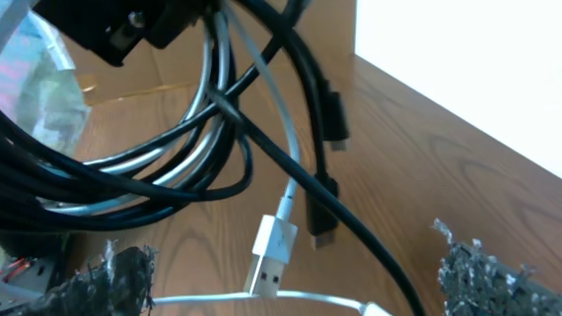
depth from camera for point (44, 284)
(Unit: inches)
Approximately 15.4 inches
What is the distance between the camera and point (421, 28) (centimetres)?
Approximately 71.1 centimetres
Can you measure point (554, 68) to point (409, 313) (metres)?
Approximately 0.417 metres
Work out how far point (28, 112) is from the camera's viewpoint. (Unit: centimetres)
Approximately 88.0 centimetres
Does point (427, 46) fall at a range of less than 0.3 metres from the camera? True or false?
False
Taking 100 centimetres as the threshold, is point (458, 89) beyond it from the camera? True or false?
False
